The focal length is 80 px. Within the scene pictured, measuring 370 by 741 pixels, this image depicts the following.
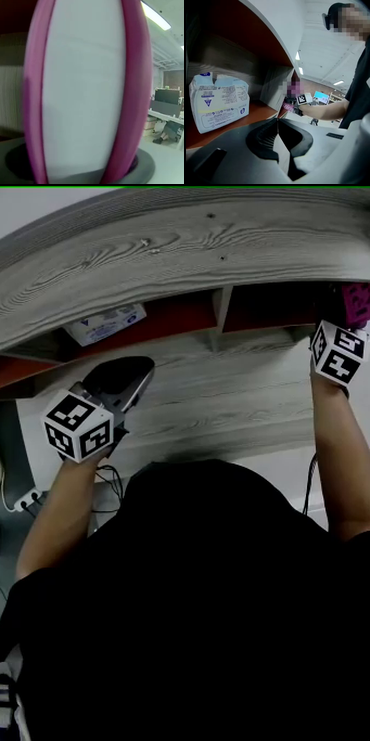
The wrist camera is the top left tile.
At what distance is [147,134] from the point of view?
2107 mm

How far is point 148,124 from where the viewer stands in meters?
2.06

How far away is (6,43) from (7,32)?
0.03m

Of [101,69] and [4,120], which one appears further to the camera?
[4,120]

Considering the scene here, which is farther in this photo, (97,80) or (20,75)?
(20,75)

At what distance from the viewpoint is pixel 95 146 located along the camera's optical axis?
0.170 ft

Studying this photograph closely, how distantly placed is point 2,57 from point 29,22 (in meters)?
0.10

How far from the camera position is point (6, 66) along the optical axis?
0.11 meters

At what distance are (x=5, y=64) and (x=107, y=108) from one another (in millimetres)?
210

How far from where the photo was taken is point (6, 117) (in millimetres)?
119

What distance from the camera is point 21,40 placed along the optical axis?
12.1cm

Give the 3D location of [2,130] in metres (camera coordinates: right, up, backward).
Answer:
(-0.210, -0.096, -0.117)

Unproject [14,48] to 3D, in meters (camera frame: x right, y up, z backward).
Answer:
(-0.160, 0.096, -0.116)

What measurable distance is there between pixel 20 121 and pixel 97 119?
179mm

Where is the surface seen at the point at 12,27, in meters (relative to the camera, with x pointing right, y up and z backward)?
(-0.156, 0.138, -0.096)

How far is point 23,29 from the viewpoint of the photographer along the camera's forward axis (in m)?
0.11

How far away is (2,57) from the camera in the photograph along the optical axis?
0.11 metres

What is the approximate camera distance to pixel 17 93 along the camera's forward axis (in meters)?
0.13

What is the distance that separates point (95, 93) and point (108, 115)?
0.02 meters

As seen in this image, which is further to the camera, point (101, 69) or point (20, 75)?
point (20, 75)

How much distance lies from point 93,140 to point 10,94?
7.28 inches
